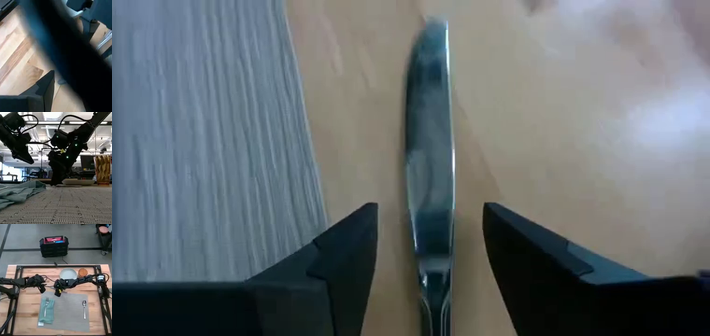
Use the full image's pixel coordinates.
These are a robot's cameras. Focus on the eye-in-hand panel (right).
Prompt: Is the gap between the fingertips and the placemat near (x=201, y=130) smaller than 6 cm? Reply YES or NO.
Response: NO.

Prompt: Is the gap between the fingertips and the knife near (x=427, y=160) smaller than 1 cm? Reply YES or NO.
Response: NO.

